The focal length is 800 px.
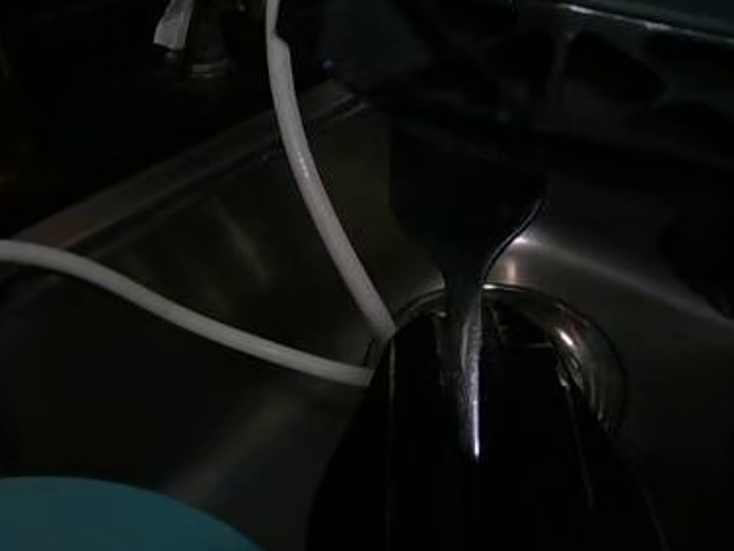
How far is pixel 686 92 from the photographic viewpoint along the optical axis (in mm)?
81

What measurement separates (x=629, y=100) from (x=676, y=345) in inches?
20.17

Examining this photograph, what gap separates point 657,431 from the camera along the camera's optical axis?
19.44 inches

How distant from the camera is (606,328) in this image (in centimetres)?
56.8

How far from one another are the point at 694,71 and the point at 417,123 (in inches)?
1.18

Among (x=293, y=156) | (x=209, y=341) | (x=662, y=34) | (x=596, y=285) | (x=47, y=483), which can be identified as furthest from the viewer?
(x=596, y=285)

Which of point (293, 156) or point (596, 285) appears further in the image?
point (596, 285)

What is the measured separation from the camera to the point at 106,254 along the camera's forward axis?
0.41 metres

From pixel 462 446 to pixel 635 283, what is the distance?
552mm

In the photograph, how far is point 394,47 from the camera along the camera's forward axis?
0.279 feet

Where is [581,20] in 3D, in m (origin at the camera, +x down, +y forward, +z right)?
(-0.025, 0.076, 0.021)

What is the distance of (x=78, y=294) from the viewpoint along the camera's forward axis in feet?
1.30

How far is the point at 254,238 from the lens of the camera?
0.47m

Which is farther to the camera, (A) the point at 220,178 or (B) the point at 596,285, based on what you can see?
(B) the point at 596,285

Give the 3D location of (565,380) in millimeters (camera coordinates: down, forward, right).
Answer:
(11, 80, 20)

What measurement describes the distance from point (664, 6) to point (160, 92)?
1.467 feet

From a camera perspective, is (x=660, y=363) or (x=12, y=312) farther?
(x=660, y=363)

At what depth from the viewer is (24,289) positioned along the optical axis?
0.38 metres

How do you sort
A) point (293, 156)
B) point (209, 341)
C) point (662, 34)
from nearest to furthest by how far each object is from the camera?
point (662, 34) → point (293, 156) → point (209, 341)

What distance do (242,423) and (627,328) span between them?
28.1cm

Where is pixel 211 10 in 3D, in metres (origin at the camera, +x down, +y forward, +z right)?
(-0.160, 0.474, -0.094)

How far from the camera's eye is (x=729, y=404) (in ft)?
1.65
